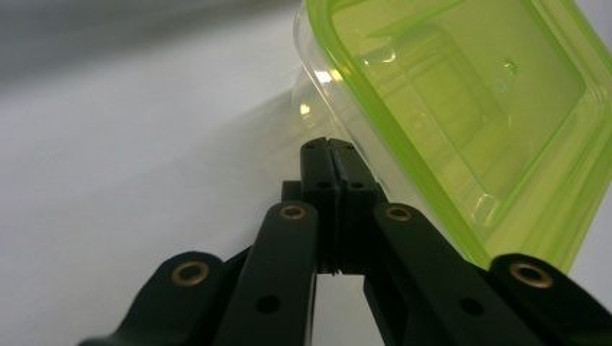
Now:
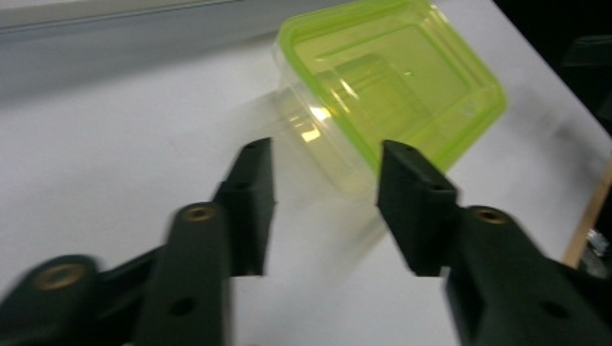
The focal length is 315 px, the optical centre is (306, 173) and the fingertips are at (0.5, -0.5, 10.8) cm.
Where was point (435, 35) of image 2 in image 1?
[539, 5]
